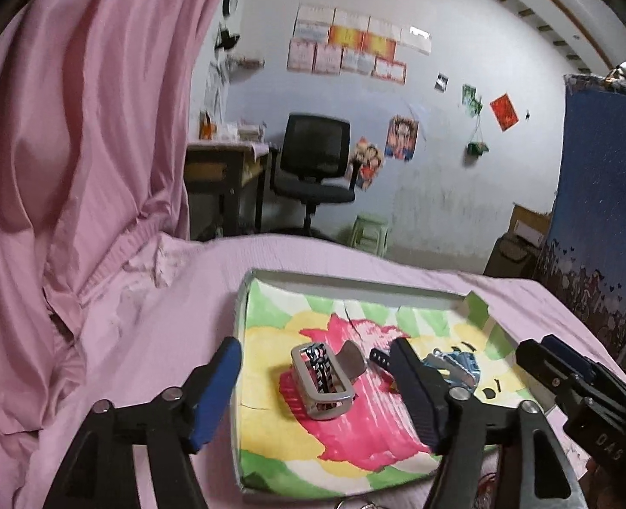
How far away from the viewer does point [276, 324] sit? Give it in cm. 26.4 cm
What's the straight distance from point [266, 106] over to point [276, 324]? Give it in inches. 75.4 in
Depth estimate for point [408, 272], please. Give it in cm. 51.2 cm
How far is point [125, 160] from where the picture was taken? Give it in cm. 51.5 cm
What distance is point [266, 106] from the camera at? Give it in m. 1.737 m
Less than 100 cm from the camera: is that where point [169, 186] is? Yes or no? Yes
